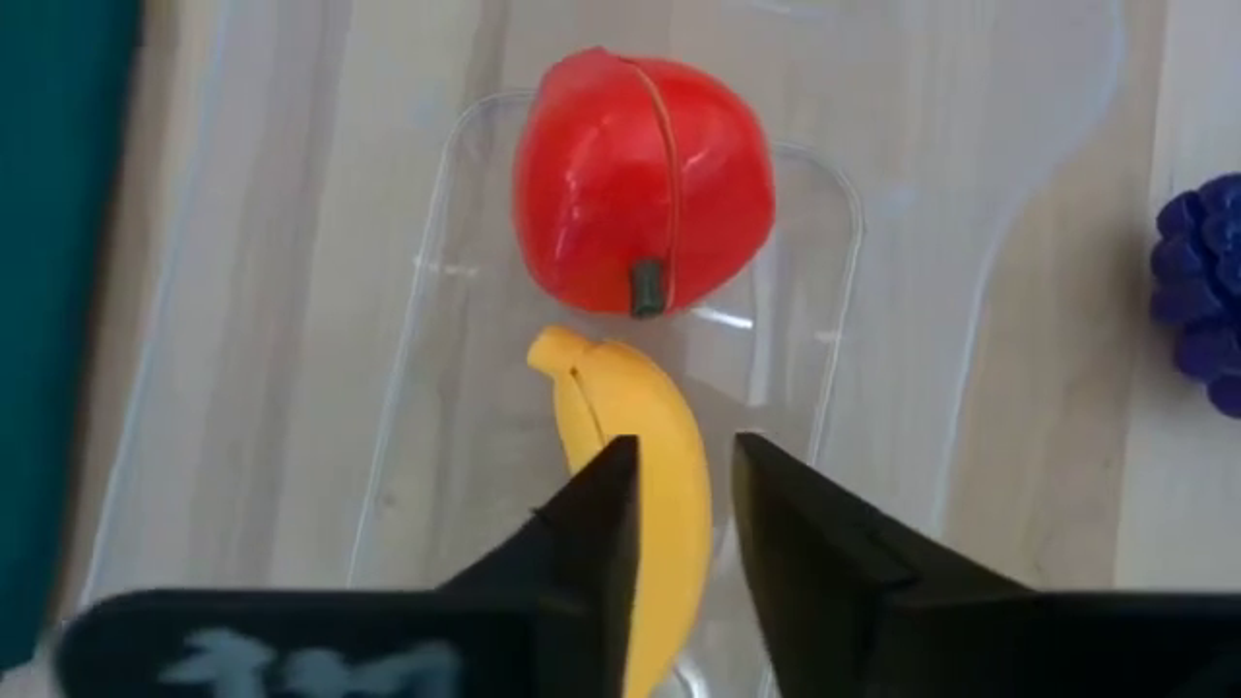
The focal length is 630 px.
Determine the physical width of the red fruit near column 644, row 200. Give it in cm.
~5.4 centimetres.
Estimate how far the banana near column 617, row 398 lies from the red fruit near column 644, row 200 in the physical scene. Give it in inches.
~1.8 inches.
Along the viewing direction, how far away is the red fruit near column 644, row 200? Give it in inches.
~4.8 inches.
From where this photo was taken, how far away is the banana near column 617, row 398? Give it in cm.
~14.2 centimetres.
